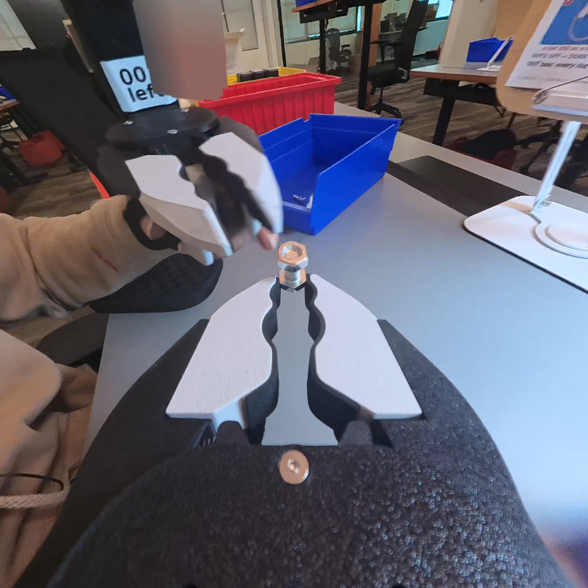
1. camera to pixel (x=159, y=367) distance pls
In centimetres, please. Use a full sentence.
The estimated depth of pixel (x=159, y=367) from the camera is 7.6 centimetres.
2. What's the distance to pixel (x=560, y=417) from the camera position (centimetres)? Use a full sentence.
From the viewpoint of this photo, pixel (x=560, y=417) is 20.0 centimetres away.
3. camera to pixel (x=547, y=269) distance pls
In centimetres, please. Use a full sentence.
The depth of pixel (x=547, y=269) is 30.4 centimetres.
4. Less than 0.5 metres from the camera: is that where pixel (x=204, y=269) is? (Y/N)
Y
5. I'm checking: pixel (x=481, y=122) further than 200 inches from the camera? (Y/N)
N
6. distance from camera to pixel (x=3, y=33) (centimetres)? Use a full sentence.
The range from the camera to pixel (x=3, y=33) is 387.8 centimetres.
